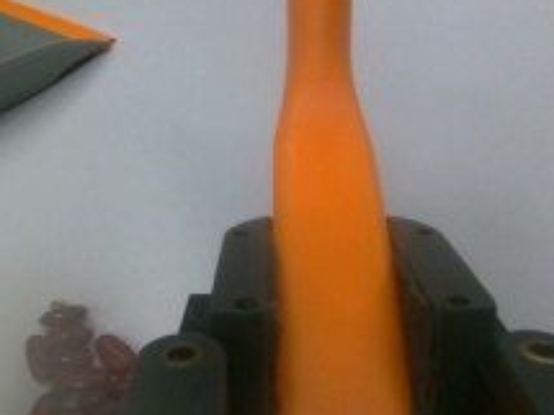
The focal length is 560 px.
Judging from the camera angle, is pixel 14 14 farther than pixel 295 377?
Yes

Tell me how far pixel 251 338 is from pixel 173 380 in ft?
0.046

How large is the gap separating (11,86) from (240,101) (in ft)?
0.337

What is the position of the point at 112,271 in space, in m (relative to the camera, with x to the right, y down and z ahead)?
(-0.056, 0.022, 0.191)

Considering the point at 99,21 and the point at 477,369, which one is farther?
the point at 99,21

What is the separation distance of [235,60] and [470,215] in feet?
0.432

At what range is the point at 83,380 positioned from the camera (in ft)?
0.540

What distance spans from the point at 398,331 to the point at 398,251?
1.5 cm

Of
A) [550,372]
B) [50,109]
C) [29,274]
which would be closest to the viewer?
[550,372]

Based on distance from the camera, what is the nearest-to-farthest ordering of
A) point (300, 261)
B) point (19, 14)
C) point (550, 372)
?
point (550, 372) < point (300, 261) < point (19, 14)

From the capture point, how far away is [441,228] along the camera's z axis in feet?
0.619

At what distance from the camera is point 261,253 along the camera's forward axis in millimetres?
95

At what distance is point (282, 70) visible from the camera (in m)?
0.253

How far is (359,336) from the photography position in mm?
84

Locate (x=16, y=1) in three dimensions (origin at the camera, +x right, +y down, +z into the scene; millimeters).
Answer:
(-148, -117, 323)

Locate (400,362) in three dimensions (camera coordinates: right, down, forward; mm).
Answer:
(18, 23, 83)

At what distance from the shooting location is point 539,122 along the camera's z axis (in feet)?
0.706

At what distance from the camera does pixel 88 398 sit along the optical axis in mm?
161

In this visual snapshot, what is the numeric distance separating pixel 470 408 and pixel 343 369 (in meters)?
0.018

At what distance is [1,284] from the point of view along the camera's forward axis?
0.193 m

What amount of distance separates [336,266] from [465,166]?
0.432 feet

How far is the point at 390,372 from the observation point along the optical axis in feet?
0.266

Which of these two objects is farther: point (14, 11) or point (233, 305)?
point (14, 11)
